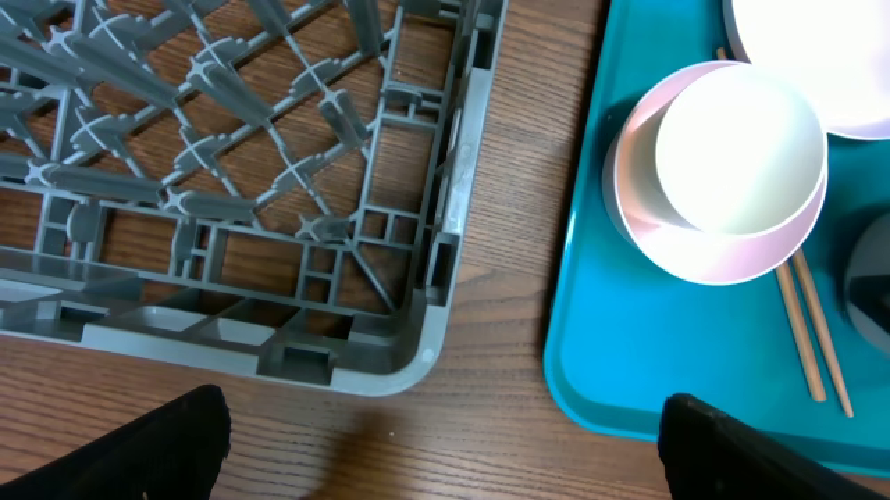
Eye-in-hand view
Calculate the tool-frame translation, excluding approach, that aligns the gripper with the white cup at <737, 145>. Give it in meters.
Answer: Right: 0.128 metres, up: 0.028 metres.
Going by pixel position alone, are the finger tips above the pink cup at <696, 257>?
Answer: No.
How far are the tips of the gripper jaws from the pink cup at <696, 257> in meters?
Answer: About 0.193 metres.
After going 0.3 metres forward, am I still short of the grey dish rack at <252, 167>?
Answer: No.
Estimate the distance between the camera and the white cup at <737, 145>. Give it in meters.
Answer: About 0.196 metres.
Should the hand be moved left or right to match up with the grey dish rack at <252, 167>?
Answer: Left.
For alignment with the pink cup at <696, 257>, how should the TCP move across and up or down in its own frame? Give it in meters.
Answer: Right: 0.131 metres, down: 0.034 metres.
